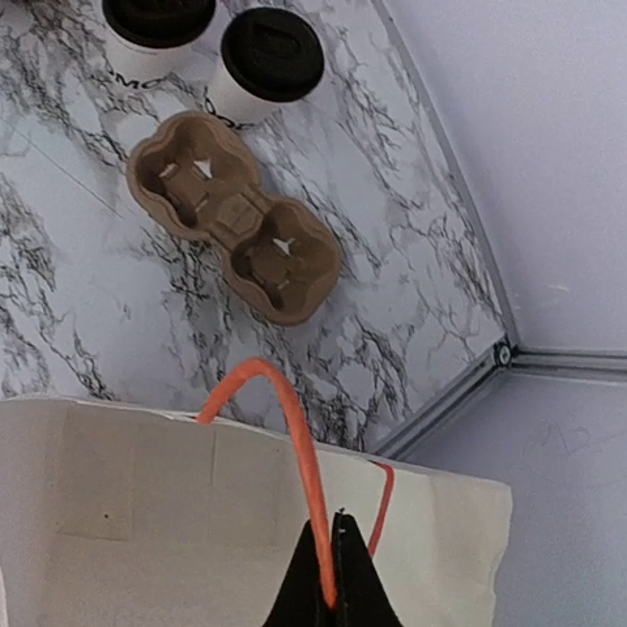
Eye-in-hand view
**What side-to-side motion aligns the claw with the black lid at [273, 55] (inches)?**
left 1.5 inches

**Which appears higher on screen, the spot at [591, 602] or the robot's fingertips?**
the robot's fingertips

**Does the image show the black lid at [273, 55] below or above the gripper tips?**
above

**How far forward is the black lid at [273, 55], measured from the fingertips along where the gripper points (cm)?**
around 29.9 centimetres

